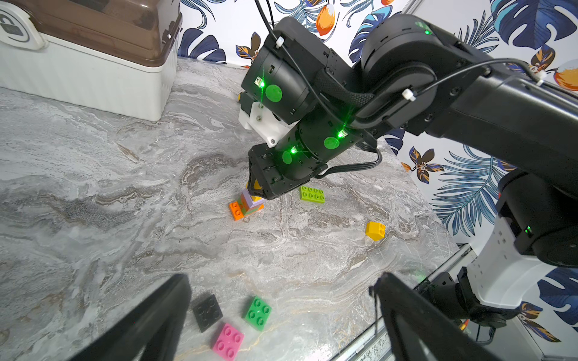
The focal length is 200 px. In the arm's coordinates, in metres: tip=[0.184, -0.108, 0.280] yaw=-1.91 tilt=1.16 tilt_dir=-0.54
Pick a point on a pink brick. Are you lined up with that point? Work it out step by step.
Pink brick: at (229, 341)
Where the gripper would land if lowered vertically: (209, 317)
Gap right in the image ≈ 0.033 m
Gap up in the image ≈ -0.025 m
Image right, in the arm's axes = (cos(yaw), sin(yaw)) = (cos(-1.91), sin(-1.91)) = (-0.333, -0.943)
Image up, in the arm's axes = (-sin(yaw), cos(yaw)) = (0.943, -0.333)
Move = gap right * image right + gap up * image up = 0.033 * (-0.333, -0.943) + (-0.025) * (0.943, -0.333) = (-0.035, -0.023) m
New position = tip + move = (0.184, -0.108) + (-0.035, -0.023) = (0.149, -0.131) m
Distance to move = sqrt((-0.035)^2 + (-0.023)^2) = 0.042 m
Lined up (within 0.02 m)? 0.042 >= 0.02, so no
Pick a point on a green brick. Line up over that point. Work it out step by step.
Green brick: at (259, 310)
Where the gripper would land if lowered vertically: (209, 317)
Gap right in the image ≈ 0.074 m
Gap up in the image ≈ 0.010 m
Image right, in the arm's axes = (cos(yaw), sin(yaw)) = (cos(-1.91), sin(-1.91)) = (-0.333, -0.943)
Image up, in the arm's axes = (-sin(yaw), cos(yaw)) = (0.943, -0.333)
Move = gap right * image right + gap up * image up = 0.074 * (-0.333, -0.943) + 0.010 * (0.943, -0.333) = (-0.015, -0.073) m
New position = tip + move = (0.184, -0.108) + (-0.015, -0.073) = (0.169, -0.181) m
Distance to move = sqrt((-0.015)^2 + (-0.073)^2) = 0.075 m
Lined up already (within 0.02 m)? 0.075 >= 0.02, so no
